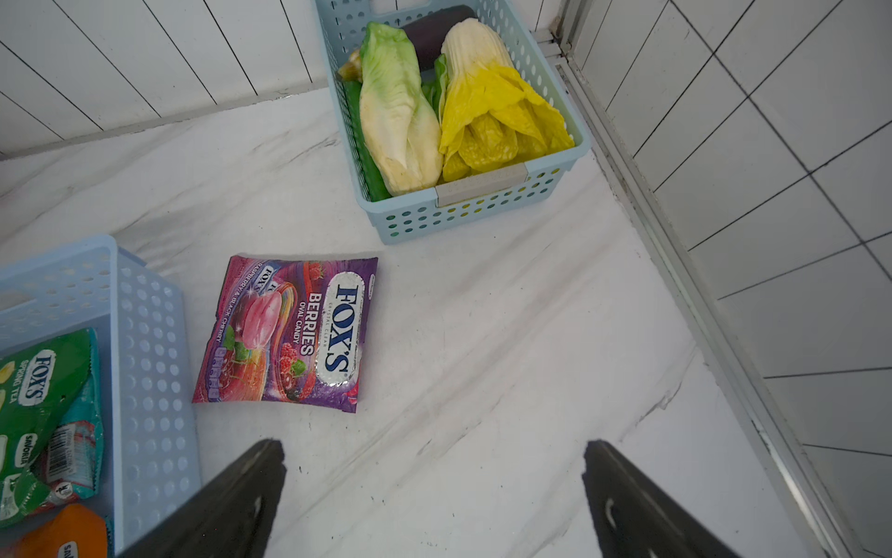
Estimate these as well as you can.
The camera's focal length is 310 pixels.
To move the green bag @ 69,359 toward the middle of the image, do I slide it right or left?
right

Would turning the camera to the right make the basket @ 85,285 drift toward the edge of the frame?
yes

